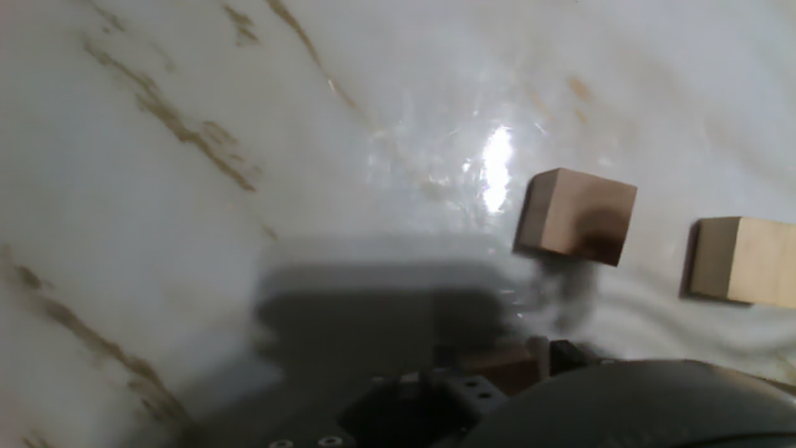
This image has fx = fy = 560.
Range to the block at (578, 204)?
That's 20.0 centimeters.
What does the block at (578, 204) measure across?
roughly 4.0 centimeters
